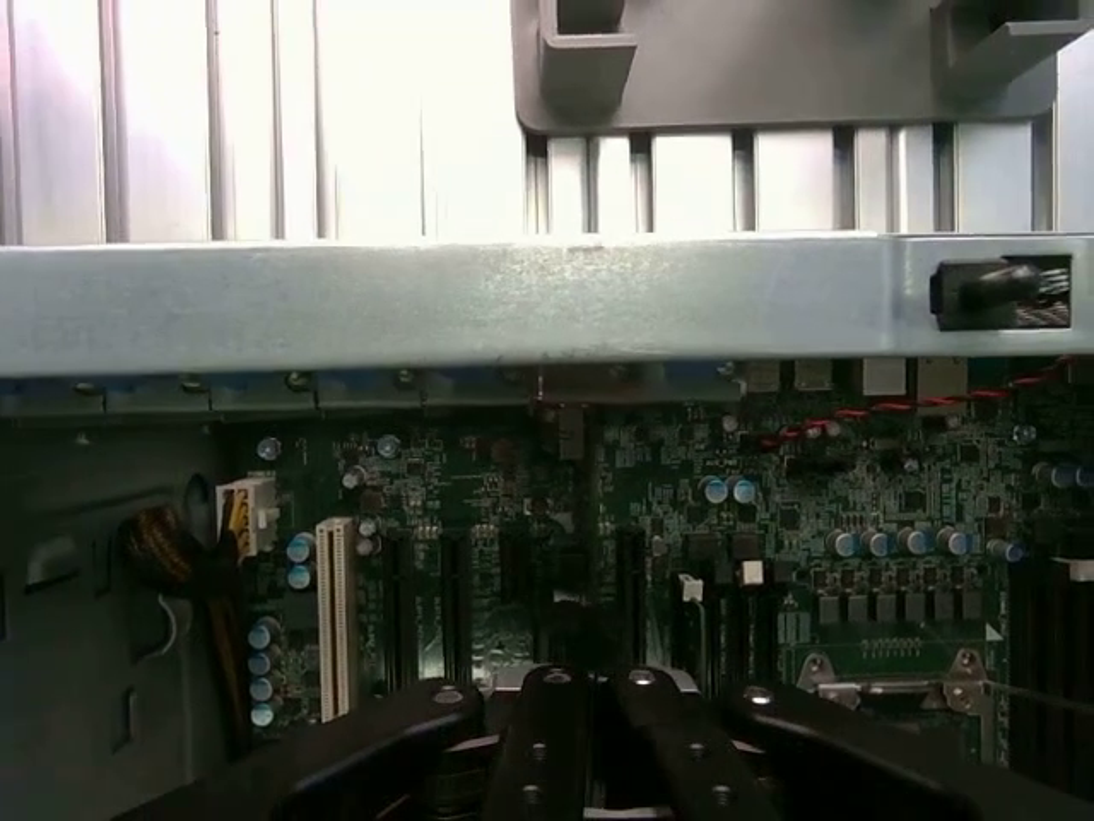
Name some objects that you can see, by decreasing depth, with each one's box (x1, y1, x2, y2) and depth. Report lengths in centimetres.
green computer motherboard: [226, 363, 1094, 763], 24.1 cm
gray plastic bracket: [511, 0, 1094, 135], 22.8 cm
black cable bundle: [118, 505, 251, 759], 16.8 cm

